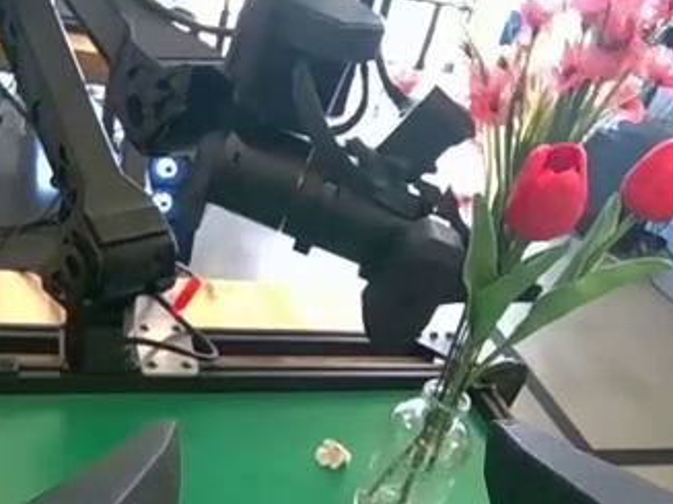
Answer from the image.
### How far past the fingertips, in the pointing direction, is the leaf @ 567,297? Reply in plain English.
The remaining forward travel before the fingers are even with the leaf @ 567,297 is 22.6 centimeters.

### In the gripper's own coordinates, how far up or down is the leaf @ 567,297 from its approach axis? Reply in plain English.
For the arm to point straight at the leaf @ 567,297, its up/down shift in the end effector's frame is 4.1 centimeters down.

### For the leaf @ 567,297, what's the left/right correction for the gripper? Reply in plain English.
The arm's lateral step to align the jaws with the leaf @ 567,297 is 13.0 centimeters right.

